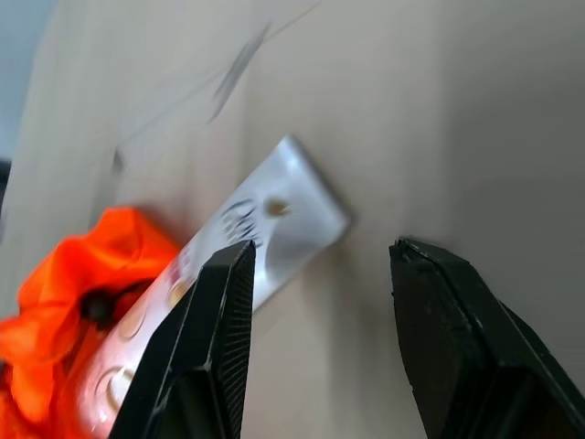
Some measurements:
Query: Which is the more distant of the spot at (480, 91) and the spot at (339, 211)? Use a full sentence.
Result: In terms of distance to the camera, between the spot at (480, 91) and the spot at (339, 211) the larger belongs to the spot at (339, 211).
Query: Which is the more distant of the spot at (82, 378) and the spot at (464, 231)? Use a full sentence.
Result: In terms of distance to the camera, between the spot at (82, 378) and the spot at (464, 231) the larger belongs to the spot at (82, 378).
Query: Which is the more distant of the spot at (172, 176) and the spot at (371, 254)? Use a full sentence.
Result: In terms of distance to the camera, between the spot at (172, 176) and the spot at (371, 254) the larger belongs to the spot at (172, 176).
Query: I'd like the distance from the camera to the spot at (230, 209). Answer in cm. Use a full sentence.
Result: Seen from the camera, the spot at (230, 209) lies at a depth of 13.6 cm.
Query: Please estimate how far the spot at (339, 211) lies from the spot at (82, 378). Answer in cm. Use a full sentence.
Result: As the crow flies, the spot at (339, 211) to the spot at (82, 378) is 14.2 cm.
